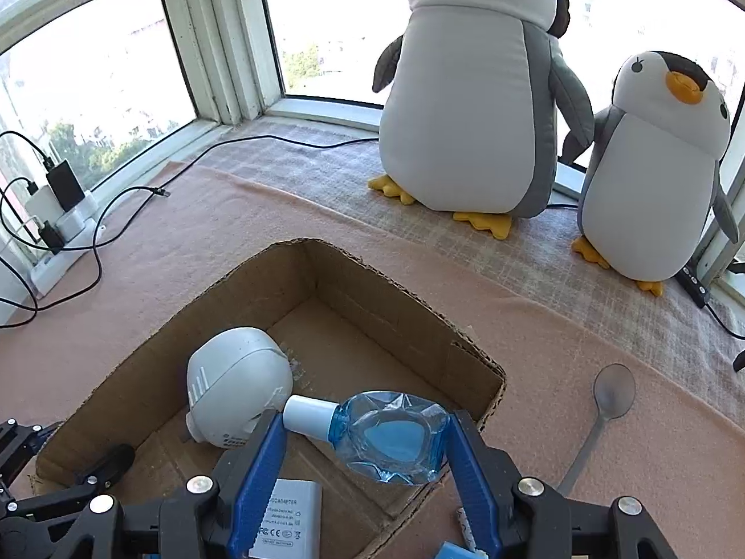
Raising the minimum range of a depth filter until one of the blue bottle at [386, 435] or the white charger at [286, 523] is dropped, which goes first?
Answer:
the blue bottle
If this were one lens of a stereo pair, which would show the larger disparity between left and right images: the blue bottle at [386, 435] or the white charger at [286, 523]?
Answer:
the blue bottle
